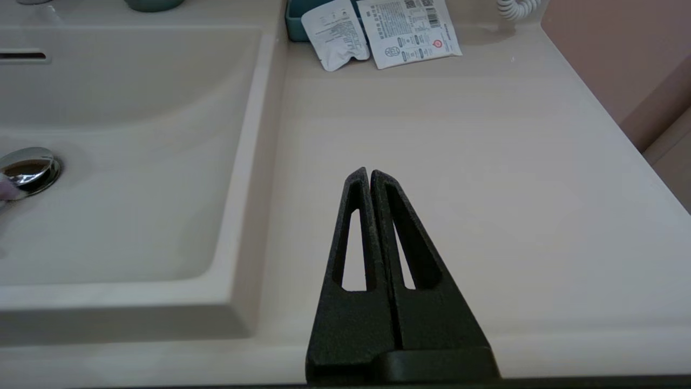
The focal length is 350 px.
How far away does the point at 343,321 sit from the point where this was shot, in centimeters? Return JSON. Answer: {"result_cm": 7.4}
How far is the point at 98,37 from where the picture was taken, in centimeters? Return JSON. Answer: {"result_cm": 39.1}
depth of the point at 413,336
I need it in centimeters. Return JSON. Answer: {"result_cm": 7.0}
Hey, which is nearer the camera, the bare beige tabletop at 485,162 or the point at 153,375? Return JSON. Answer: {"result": "point at 153,375"}
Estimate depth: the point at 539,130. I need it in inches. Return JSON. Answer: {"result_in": 14.6}
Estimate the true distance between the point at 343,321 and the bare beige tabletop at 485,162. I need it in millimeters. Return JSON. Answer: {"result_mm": 309}
